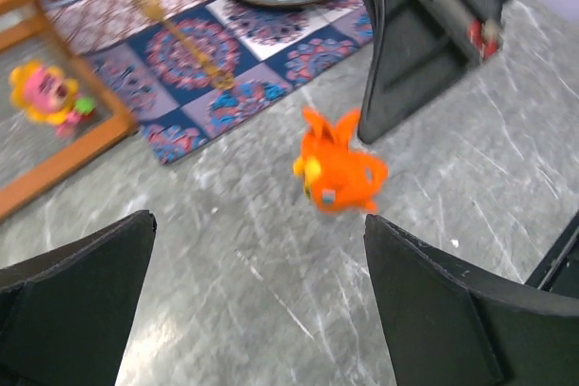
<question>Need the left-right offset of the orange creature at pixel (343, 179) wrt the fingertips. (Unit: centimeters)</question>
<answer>4.5 to the right</answer>
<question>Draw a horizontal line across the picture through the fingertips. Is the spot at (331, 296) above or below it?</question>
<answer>below</answer>
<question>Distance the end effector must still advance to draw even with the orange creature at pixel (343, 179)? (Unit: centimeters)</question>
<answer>5.4</answer>
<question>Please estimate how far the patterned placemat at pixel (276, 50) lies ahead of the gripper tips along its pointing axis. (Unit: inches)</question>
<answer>13.0</answer>
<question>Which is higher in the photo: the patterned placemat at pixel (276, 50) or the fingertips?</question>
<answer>the patterned placemat at pixel (276, 50)</answer>
